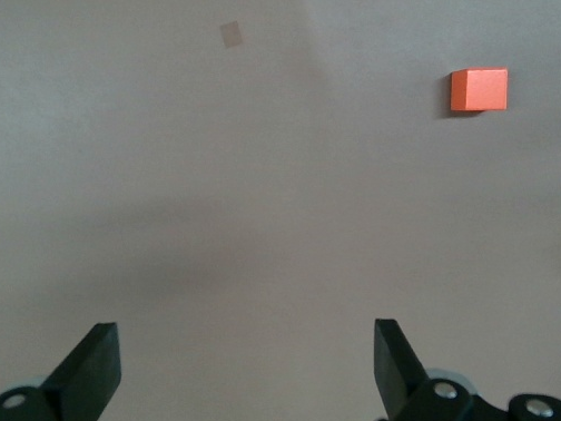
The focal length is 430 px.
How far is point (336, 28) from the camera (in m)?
0.543
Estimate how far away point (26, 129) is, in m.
0.567
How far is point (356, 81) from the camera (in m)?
0.552
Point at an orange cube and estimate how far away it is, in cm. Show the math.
Pixel: (479, 88)
Opposite edges: (479, 68), (479, 110)
Size in pixels = 110 - 68 = 42 px
Real size ~ 5.0 cm
Distance from the camera = focal length * real size / size in pixels = 430 * 5.0 / 42 = 51.2 cm
